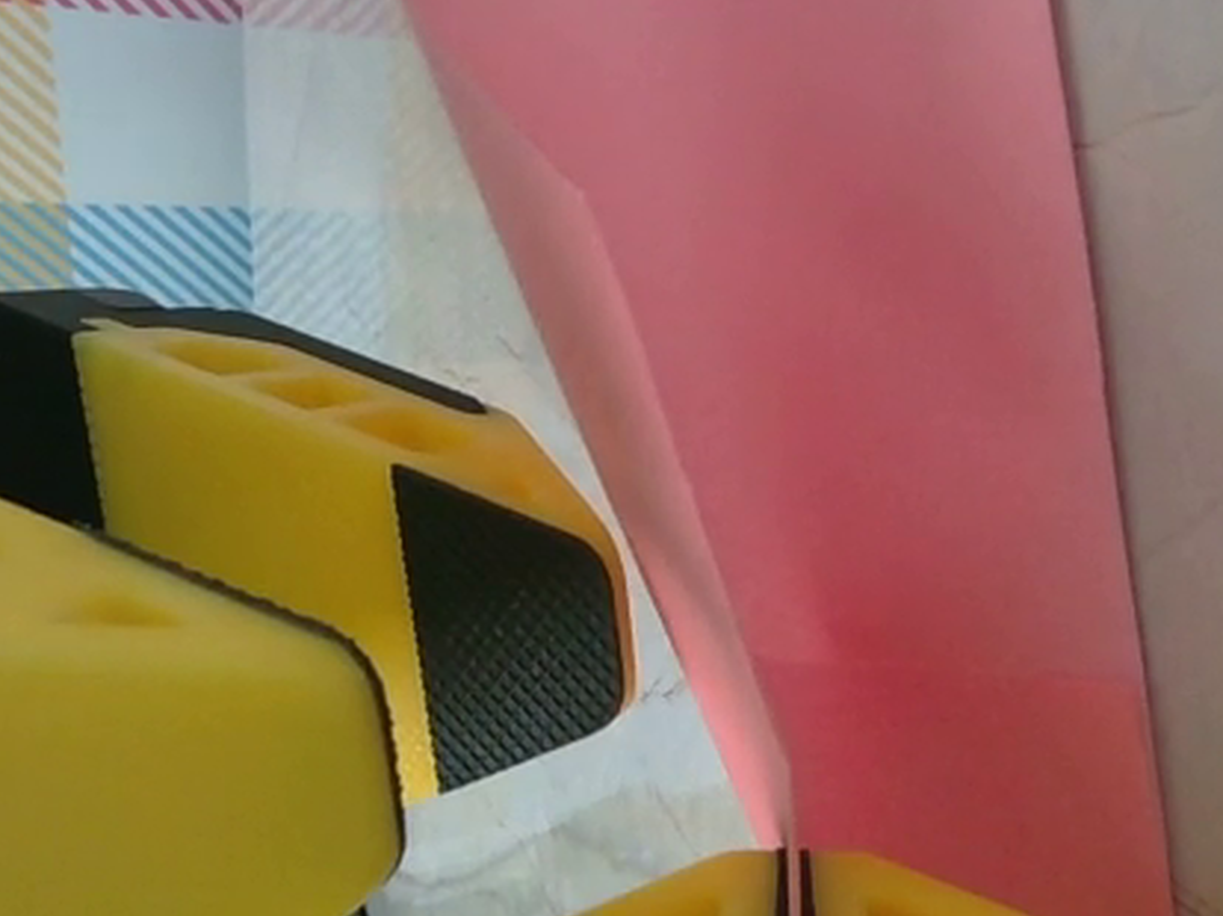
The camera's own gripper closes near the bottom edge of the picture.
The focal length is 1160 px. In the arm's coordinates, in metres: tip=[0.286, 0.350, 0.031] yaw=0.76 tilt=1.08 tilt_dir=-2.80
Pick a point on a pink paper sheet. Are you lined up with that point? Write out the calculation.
Pink paper sheet: at (742, 39)
Going straight down, the gripper lands at: (955, 863)
Gap right in the image ≈ -0.027 m
Gap up in the image ≈ 0.075 m
Image right, in the arm's axes = (cos(yaw), sin(yaw)) = (cos(0.76), sin(0.76)) = (0.725, 0.689)
Image up, in the arm's axes = (-sin(yaw), cos(yaw)) = (-0.689, 0.725)
Move = gap right × image right + gap up × image up = -0.027 × (0.725, 0.689) + 0.075 × (-0.689, 0.725) = (-0.071, 0.036) m
New position = tip + move = (0.286, 0.350) + (-0.071, 0.036) = (0.215, 0.386) m
Distance to move = √((-0.071)² + 0.036²) = 0.080 m
Lined up (within 0.02 m)? 0.080 ≥ 0.02, so no
